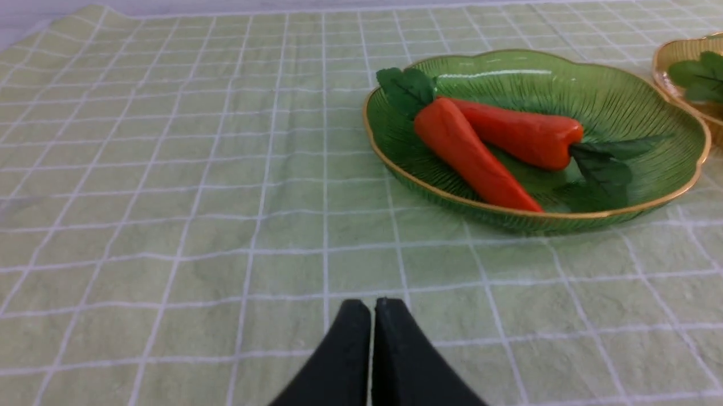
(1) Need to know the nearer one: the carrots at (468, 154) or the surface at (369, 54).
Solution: The carrots at (468, 154) is nearer the lens.
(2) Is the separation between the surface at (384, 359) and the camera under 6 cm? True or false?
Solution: false
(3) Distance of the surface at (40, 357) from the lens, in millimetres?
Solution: 278 mm, roughly.
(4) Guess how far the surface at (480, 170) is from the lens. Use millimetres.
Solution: Close to 364 mm.
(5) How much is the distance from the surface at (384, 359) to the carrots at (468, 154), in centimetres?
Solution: I get 29.8 cm.
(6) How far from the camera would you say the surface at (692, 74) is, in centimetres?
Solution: It's 47.6 cm away.
